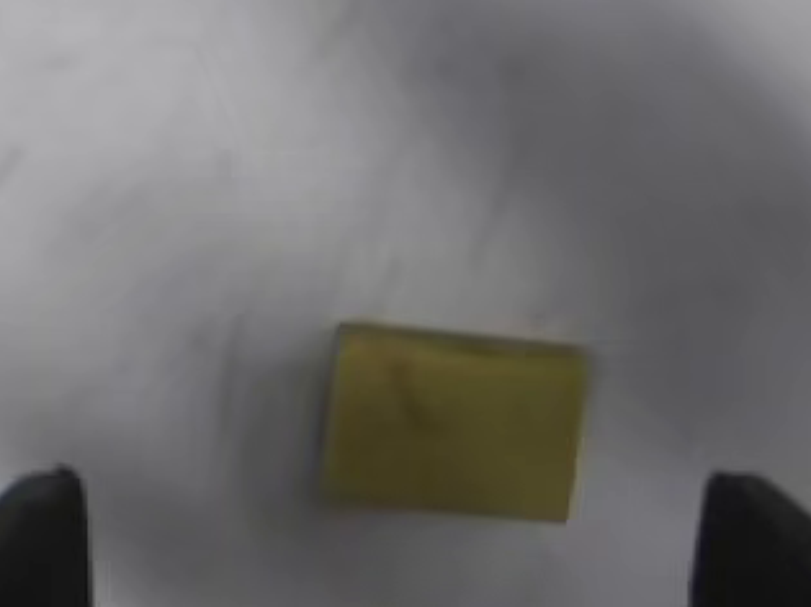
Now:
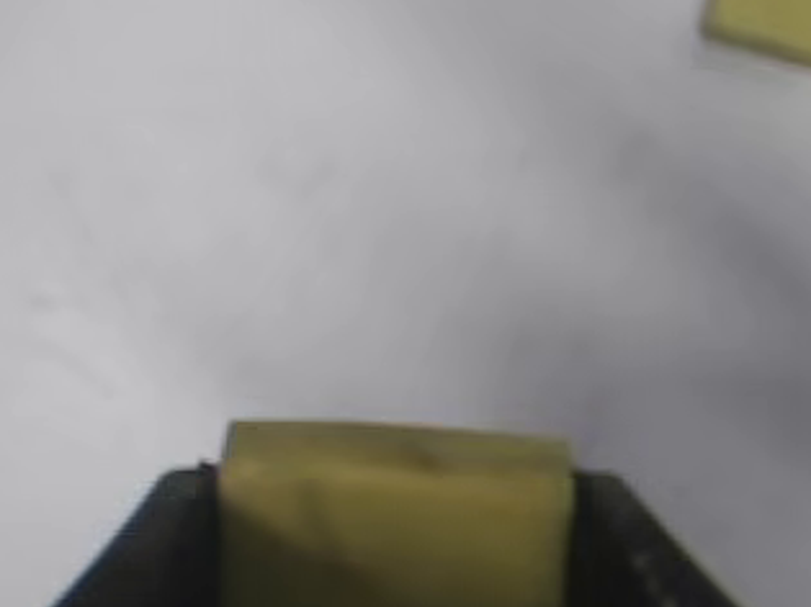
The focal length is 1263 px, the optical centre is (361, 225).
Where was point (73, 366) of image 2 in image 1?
out of view
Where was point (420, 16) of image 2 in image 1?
out of view
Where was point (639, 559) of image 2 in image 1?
on the gripper
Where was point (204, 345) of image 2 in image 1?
out of view
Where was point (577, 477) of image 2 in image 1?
on the gripper
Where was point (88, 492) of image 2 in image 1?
out of view
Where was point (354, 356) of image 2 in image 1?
out of view
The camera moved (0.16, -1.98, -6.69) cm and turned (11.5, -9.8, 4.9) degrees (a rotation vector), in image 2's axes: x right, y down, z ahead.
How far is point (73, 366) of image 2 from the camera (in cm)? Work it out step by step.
In image 1: out of view, so can't triangulate
Depth by eye ≈ 24.2 cm
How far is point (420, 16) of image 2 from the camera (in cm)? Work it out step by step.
In image 1: out of view, so can't triangulate
Depth by eye ≈ 23.5 cm
